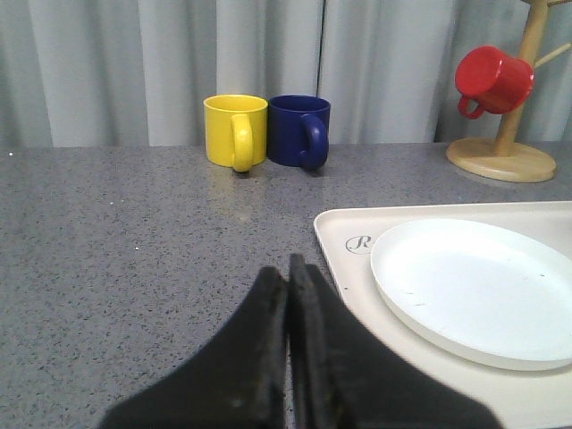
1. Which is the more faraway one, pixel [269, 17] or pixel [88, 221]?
Pixel [269, 17] is further away.
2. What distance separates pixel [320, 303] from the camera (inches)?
I'd estimate 3.7 inches.
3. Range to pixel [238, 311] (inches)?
The camera is 3.7 inches from pixel [238, 311].
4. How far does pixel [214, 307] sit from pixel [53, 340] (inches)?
4.6 inches or so.
